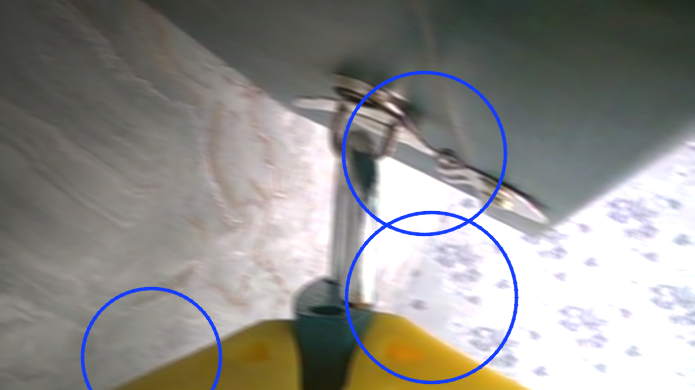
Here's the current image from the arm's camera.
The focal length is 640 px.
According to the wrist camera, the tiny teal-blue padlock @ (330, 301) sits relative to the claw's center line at 0.013 m up.
